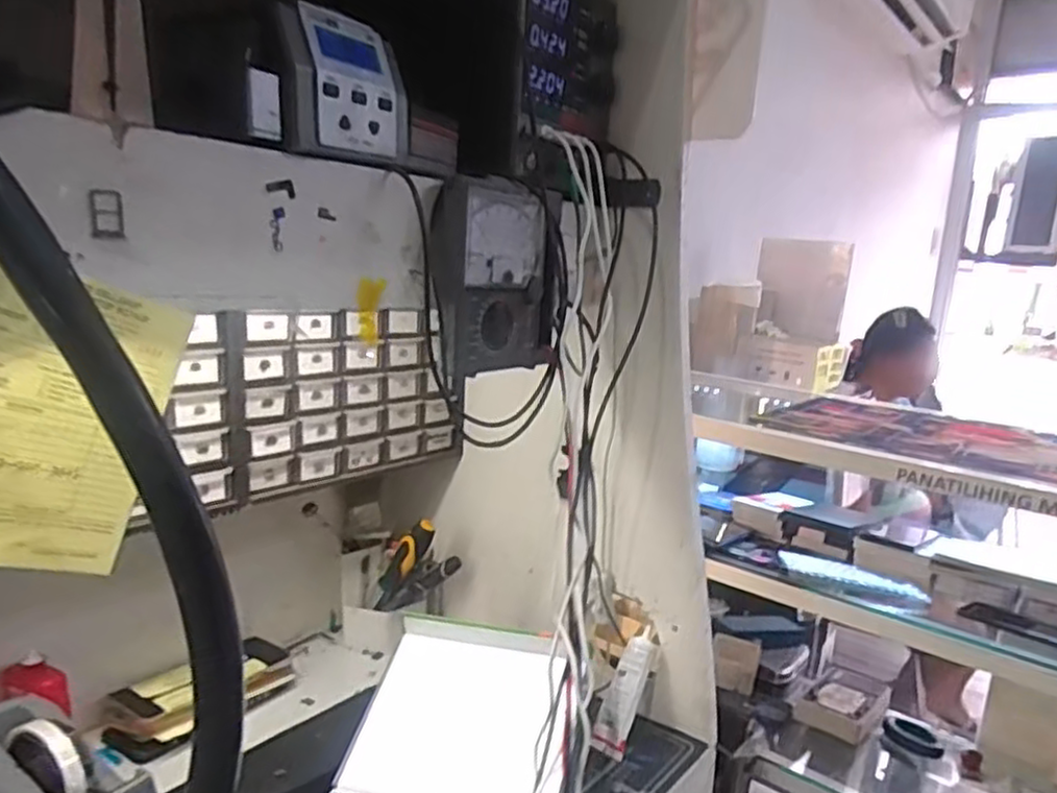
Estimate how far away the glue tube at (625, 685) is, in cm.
74.8
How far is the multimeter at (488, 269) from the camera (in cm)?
60.3
